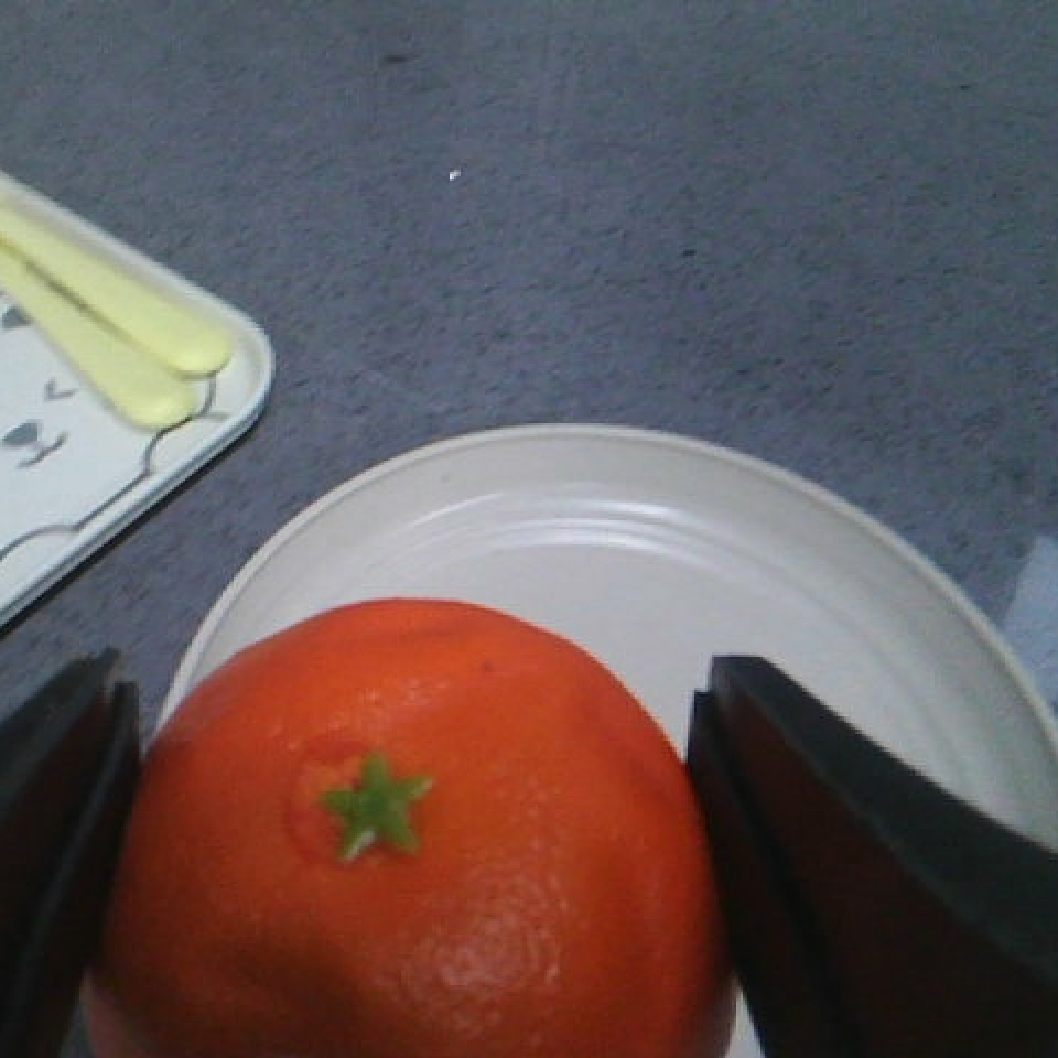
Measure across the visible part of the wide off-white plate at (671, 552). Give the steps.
Real size ~ 18.6 cm
Opposite edges: (263, 548), (1026, 676)
Size in the image = sqrt((1026 - 263)**2 + (676 - 548)**2) = 774 px
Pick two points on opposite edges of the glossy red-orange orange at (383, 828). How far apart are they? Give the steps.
Real size ~ 4.1 cm
Opposite edges: (131, 828), (702, 828)
Size in the image = 702 - 131 = 571 px
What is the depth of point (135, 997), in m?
0.06
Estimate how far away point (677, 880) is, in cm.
7.4
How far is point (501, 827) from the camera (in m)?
0.10
